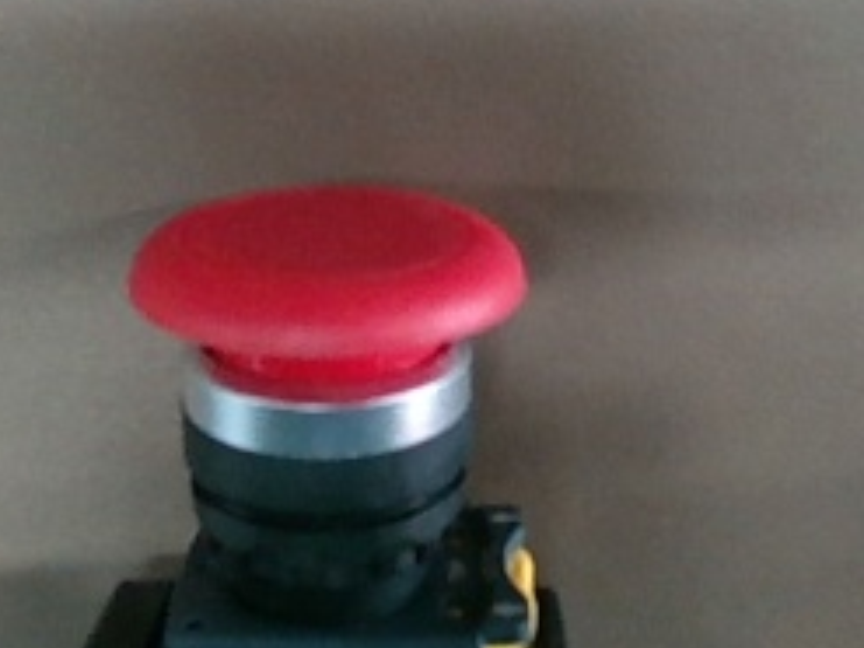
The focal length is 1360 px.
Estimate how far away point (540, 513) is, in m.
0.161
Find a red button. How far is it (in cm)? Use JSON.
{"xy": [327, 292], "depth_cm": 13.0}
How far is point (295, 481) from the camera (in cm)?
13.1
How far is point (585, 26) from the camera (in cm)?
14.8
